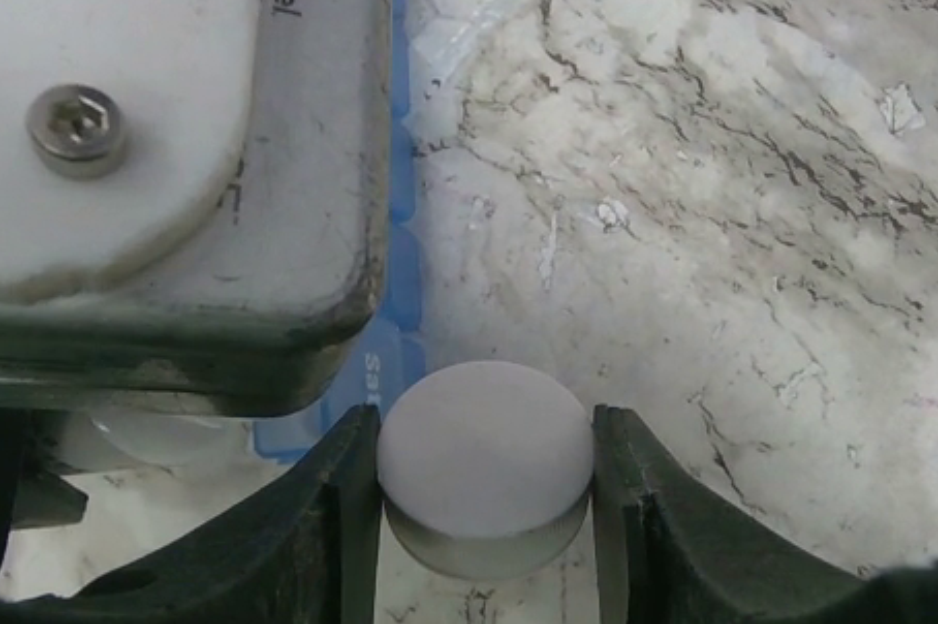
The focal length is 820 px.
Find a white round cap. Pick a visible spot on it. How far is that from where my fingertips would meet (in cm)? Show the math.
Where the fingertips would meet: at (491, 422), depth ≈ 14.9 cm
White round cap: at (486, 447), depth ≈ 13.8 cm
Ahead = object depth − fingertip depth = 13.8 − 14.9 = -1.1 cm
Right of the fingertips ≈ 0.0 cm
Down from the fingertips ≈ 0.3 cm
Distance = √(ahead² + right² + down²) = √((-1.1)² + 0.0² + 0.3²) = 1.1 cm
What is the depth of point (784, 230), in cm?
18.5
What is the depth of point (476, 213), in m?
0.21
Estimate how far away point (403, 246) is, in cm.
19.9
